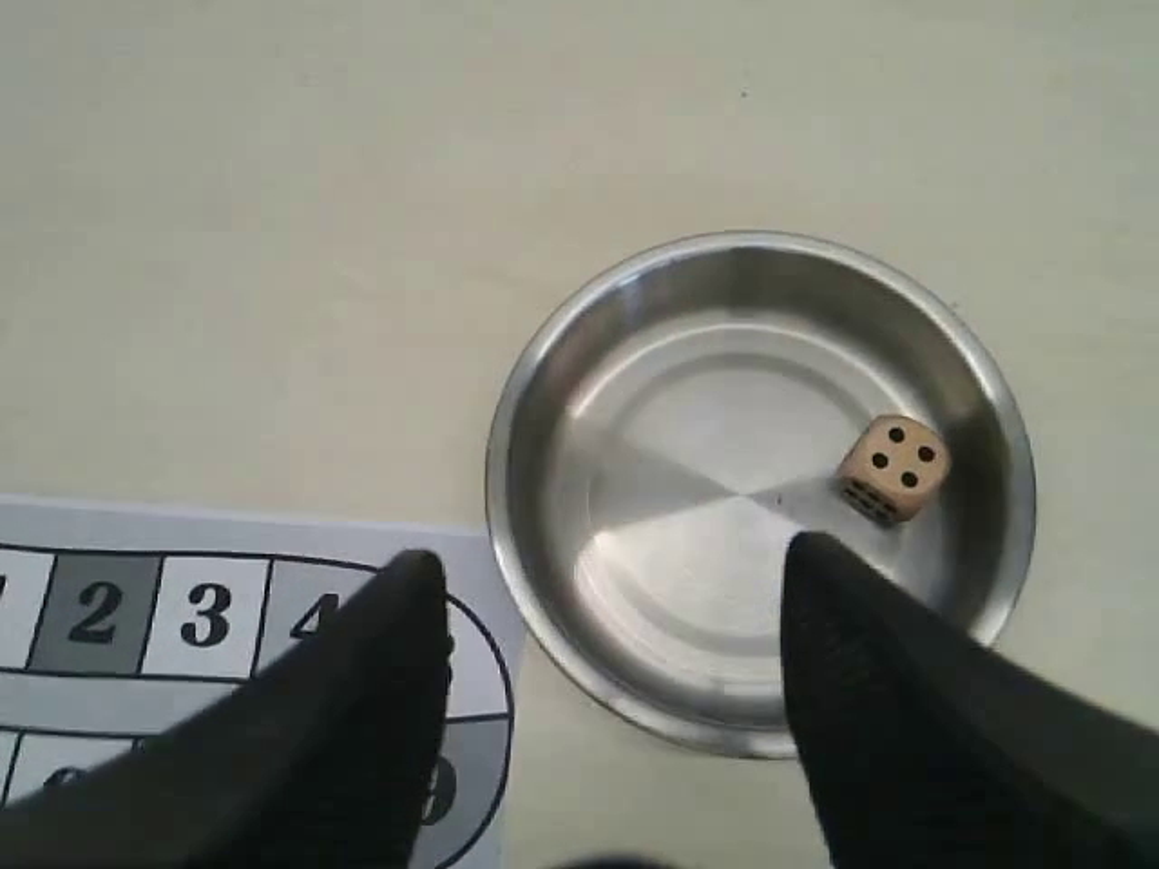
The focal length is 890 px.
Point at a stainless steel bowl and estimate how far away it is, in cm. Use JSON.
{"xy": [681, 411], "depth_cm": 35.3}
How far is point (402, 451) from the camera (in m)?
0.363
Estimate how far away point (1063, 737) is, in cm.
6.8
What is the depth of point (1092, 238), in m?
0.361
